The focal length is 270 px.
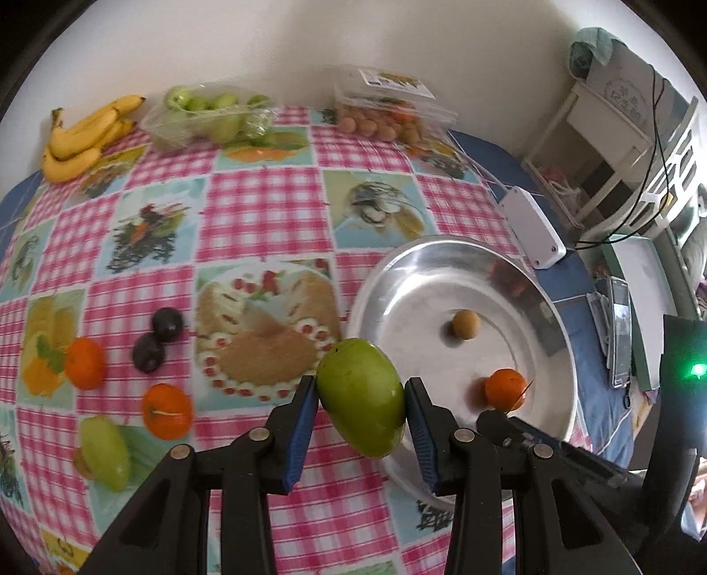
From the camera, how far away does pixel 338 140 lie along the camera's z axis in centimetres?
31.5

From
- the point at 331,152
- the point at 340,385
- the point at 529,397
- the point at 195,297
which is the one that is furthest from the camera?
the point at 331,152

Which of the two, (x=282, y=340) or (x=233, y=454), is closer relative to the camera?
(x=233, y=454)

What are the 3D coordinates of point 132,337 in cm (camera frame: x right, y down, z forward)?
(-17.6, 2.0, 15.8)

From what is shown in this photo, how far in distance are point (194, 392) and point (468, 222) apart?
12.83 inches

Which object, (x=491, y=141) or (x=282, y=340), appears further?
(x=491, y=141)

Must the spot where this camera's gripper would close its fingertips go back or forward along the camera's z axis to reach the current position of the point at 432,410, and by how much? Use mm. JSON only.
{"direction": "back", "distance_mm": 42}

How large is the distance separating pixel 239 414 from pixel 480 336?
0.209m

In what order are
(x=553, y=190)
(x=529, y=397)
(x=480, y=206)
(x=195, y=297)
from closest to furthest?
(x=195, y=297), (x=529, y=397), (x=480, y=206), (x=553, y=190)

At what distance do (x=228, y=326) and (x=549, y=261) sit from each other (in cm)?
36.0

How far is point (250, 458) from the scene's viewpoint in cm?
6.4

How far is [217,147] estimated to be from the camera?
26.0cm

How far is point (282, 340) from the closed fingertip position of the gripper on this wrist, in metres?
0.081

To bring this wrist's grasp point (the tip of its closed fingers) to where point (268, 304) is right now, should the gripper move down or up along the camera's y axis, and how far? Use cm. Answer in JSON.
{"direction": "up", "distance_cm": 4.0}

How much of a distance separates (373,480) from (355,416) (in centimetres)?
9.8

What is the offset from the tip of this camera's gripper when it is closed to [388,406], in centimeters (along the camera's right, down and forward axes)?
(1.2, 0.2, -3.0)

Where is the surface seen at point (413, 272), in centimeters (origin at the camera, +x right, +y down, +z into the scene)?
(4.6, -3.3, 22.5)

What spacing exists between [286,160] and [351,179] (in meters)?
0.080

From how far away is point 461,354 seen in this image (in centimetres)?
21.9

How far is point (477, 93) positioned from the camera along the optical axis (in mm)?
356

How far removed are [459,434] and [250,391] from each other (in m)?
0.142

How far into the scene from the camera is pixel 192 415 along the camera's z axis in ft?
0.463

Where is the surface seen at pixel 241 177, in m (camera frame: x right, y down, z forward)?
(-0.125, -0.144, 0.245)

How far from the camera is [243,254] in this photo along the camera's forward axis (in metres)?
0.210

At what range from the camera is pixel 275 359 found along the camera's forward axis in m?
0.182

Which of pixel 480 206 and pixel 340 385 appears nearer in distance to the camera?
pixel 340 385

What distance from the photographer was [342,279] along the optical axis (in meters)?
0.221
